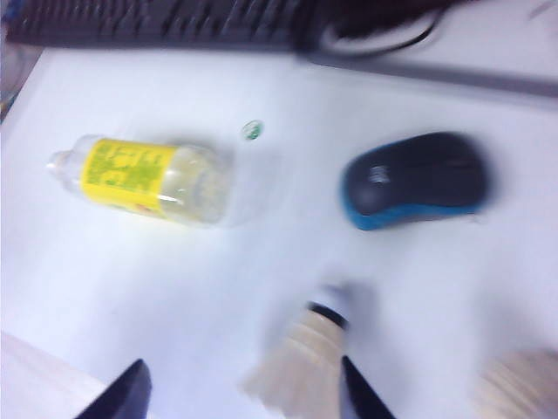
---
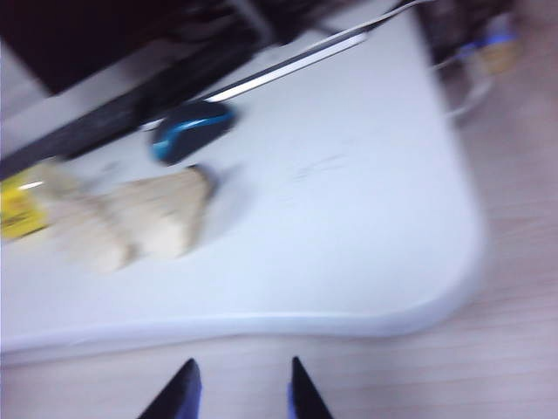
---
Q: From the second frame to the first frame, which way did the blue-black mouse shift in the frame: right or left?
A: right
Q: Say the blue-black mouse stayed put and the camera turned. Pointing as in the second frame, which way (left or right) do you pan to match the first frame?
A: left
